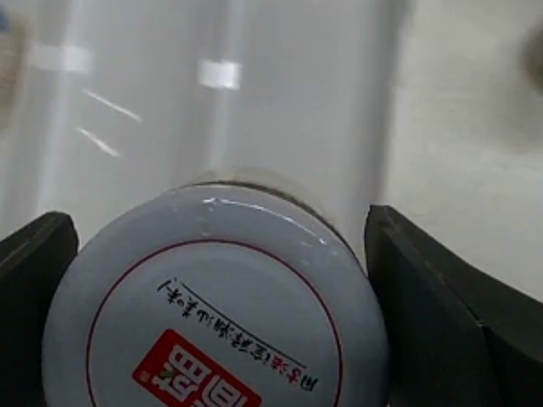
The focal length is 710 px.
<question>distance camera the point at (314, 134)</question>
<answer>about 31.3 centimetres</answer>
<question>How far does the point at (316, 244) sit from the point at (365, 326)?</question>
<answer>about 1.6 centimetres</answer>
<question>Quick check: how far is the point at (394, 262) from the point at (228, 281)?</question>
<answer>about 2.9 centimetres</answer>
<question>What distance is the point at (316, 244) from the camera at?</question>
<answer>about 12.6 centimetres</answer>
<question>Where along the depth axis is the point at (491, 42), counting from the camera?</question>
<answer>about 30.6 centimetres</answer>
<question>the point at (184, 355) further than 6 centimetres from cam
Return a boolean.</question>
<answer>true</answer>
